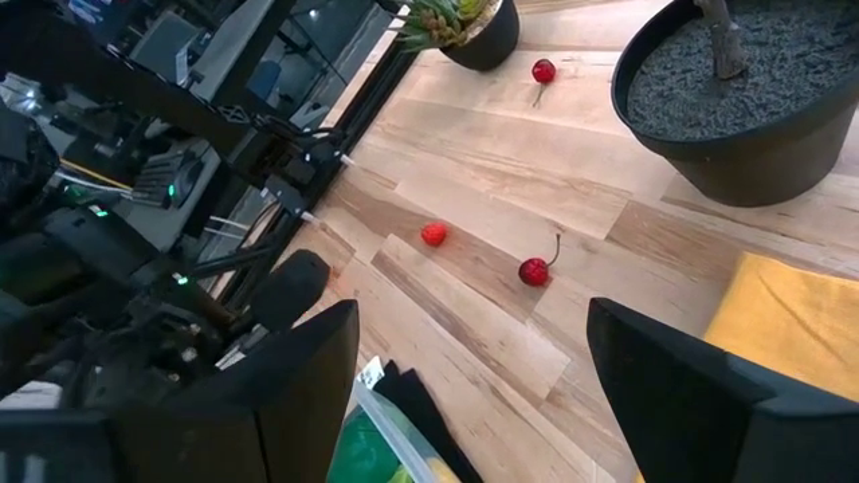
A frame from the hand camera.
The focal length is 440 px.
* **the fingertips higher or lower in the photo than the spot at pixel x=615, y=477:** higher
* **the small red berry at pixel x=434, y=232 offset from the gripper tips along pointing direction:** 31.9 cm
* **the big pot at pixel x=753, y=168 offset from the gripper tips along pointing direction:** 12.8 cm
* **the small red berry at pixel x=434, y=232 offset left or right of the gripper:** left: 1.6 cm
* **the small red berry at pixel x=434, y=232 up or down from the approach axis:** down
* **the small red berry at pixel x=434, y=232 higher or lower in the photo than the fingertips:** higher
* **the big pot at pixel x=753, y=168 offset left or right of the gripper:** right: 15.2 cm
